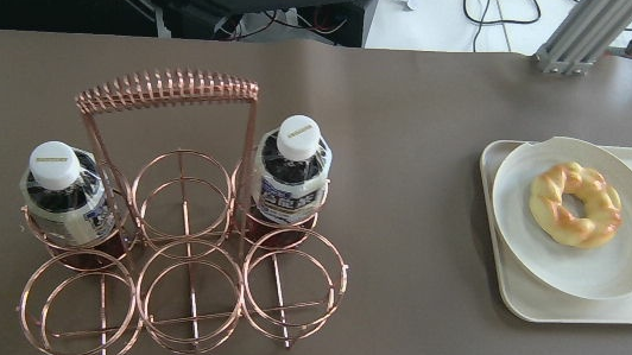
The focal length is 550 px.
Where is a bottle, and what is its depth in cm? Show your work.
Position in the image: (63, 186)
Edge pixels: (27, 207), (101, 182)
Size in the image = √((101 − 27)² + (207 − 182)²) = 78 px
True size ≈ 5.7 cm
Distance from the camera = focal length × true size / size in the image = 550 × 5.7 / 78 = 40.2 cm
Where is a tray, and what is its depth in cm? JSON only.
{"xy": [530, 299], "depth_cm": 58.7}
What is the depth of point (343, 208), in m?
0.616
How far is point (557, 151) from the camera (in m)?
0.652
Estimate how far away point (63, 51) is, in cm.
67.2
